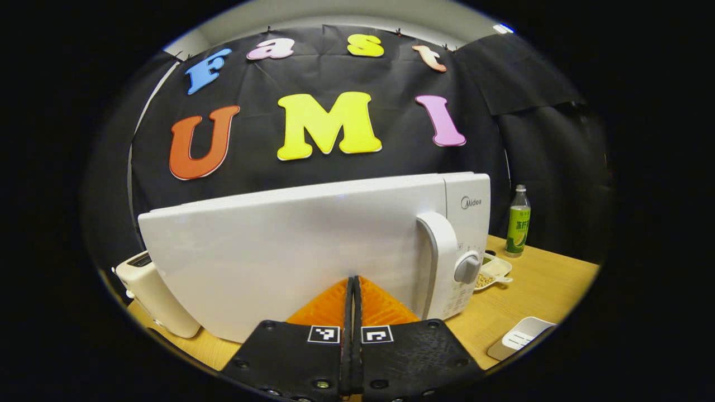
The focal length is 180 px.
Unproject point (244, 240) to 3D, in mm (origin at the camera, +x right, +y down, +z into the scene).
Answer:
(-86, 32, 118)

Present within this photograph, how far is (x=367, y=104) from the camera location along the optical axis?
0.545 meters

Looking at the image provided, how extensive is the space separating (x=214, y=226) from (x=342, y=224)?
0.350ft

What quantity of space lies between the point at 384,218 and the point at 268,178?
1.480ft

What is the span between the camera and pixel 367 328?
0.067 metres

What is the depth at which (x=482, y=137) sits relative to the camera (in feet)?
2.005

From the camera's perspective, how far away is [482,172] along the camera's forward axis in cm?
62.0

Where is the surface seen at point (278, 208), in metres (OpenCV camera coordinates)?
(-0.055, 0.004, 0.120)

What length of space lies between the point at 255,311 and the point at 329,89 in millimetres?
708

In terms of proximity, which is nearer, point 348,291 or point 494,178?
point 348,291

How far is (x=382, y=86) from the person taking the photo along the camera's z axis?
0.549 metres

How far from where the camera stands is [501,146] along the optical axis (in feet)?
2.036

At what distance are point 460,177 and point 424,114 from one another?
0.570 meters

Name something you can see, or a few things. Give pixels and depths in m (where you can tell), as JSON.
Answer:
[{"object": "grey knob", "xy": [466, 269], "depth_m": 0.157}, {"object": "wooden table", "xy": [536, 291]}]

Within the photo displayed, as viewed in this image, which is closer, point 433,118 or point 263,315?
point 263,315

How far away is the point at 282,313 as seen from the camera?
0.131 m

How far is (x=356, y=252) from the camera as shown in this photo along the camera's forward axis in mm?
135

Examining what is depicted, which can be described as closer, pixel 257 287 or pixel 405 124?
pixel 257 287
